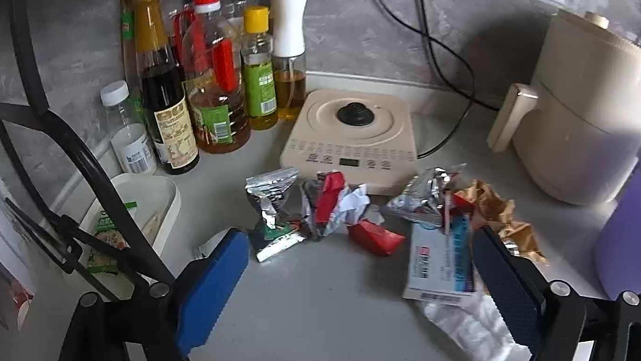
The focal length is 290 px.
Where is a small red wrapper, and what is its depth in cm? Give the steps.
Location: (375, 237)
Edges: (347, 226), (397, 248)
Size in pixels = √((397 − 347)² + (248 − 226)²) = 55 px
True size ≈ 5.4 cm
Depth = focal length × true size ÷ size in pixels = 290 × 5.4 ÷ 55 = 28.5 cm
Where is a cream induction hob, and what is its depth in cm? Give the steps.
Location: (350, 131)
Edges: (296, 122), (417, 154)
Size in pixels = √((417 − 296)² + (154 − 122)²) = 125 px
True size ≈ 17.5 cm
Depth = focal length × true size ÷ size in pixels = 290 × 17.5 ÷ 125 = 40.6 cm
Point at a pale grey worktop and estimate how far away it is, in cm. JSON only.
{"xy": [321, 347], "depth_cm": 19.8}
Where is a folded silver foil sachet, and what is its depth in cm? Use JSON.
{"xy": [272, 216], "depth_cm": 24.1}
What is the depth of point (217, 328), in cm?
19.6
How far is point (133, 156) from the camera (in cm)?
29.0
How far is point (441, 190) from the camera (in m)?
0.296
